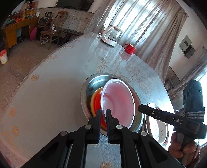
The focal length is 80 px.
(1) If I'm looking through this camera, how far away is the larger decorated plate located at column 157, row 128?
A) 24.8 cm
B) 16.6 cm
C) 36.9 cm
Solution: A)
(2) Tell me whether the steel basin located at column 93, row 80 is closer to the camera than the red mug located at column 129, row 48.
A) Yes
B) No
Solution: A)
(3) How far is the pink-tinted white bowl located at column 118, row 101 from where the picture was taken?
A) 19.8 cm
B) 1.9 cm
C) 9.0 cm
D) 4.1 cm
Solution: A)
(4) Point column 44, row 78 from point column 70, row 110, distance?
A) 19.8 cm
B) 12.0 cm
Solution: B)
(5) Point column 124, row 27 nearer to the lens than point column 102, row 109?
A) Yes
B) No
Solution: B)
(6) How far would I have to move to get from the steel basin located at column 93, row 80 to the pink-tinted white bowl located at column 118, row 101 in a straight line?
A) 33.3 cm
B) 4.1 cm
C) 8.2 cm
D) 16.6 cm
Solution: C)
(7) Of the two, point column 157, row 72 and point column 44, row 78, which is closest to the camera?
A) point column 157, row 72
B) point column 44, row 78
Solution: B)
